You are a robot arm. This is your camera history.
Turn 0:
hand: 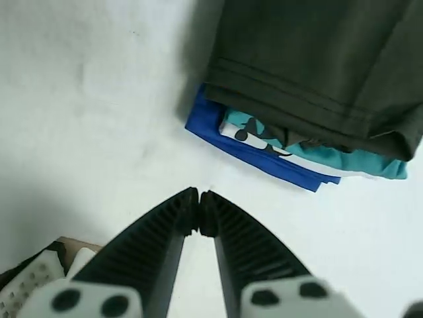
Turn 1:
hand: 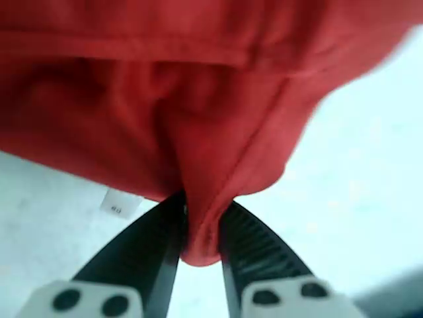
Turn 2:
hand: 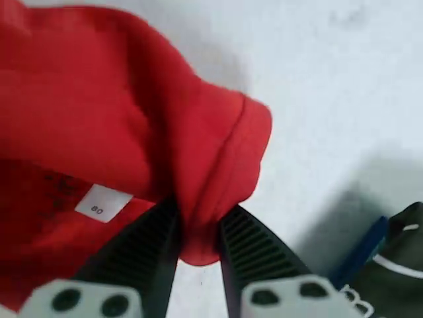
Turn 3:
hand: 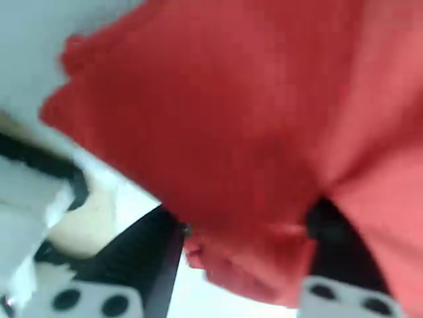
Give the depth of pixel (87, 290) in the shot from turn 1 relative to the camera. 0.073 meters.
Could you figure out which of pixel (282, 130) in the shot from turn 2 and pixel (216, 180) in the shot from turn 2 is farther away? Pixel (282, 130) in the shot from turn 2.
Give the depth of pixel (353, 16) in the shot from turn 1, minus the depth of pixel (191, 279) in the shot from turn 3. -0.031 meters.
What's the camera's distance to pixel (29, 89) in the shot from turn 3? 0.093 meters.
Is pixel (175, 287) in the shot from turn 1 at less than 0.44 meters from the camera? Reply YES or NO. YES.
